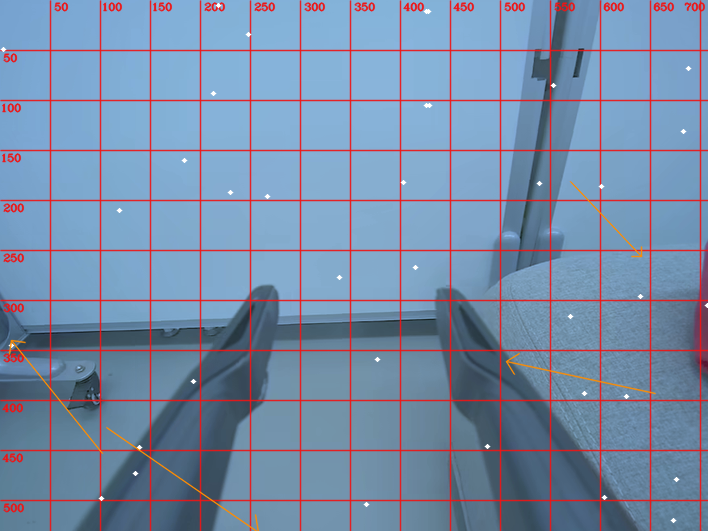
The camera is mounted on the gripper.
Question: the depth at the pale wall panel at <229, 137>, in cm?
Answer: roughly 57.3 cm

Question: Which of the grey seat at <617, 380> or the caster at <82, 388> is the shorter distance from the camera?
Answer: the grey seat

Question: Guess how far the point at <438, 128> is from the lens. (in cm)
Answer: roughly 56.6 cm

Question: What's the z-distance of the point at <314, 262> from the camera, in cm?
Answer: roughly 68.3 cm

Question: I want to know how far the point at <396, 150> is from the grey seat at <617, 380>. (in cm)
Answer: roughly 41.9 cm

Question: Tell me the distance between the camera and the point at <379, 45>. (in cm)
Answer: roughly 51.1 cm

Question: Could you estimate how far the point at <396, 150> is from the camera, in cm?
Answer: roughly 58.2 cm

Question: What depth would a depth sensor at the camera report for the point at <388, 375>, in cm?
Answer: roughly 70.7 cm

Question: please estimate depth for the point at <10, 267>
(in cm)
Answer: roughly 69.5 cm

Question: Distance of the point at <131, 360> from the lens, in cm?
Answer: roughly 78.2 cm

